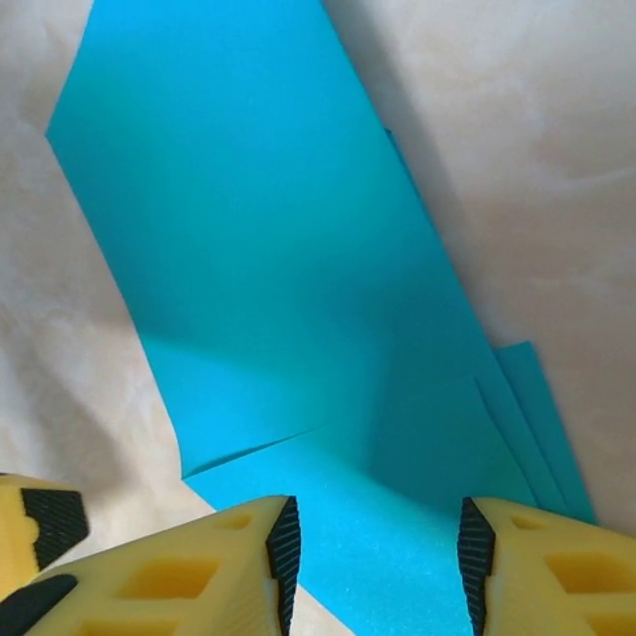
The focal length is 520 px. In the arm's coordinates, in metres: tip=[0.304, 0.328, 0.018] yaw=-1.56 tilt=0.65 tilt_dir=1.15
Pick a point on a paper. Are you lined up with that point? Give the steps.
Paper: pixel (261, 265)
Where the gripper would land if it went straight down: (405, 502)
Offset right in the image ≈ -0.035 m
Offset up in the image ≈ 0.043 m
Image right, in the arm's axes = (cos(yaw), sin(yaw)) = (cos(-1.56), sin(-1.56)) = (0.011, -1.000)
Image up, in the arm's axes = (-sin(yaw), cos(yaw)) = (1.000, 0.011)
Move = offset right × image right + offset up × image up = -0.035 × (0.011, -1.000) + 0.043 × (1.000, 0.011) = (0.043, 0.035) m
Target = tip + move = (0.304, 0.328) + (0.043, 0.035) = (0.347, 0.363) m
Distance to move = √(0.043² + 0.035²) = 0.055 m
Lined up (within 0.02 m)? 0.055 ≥ 0.02, so no
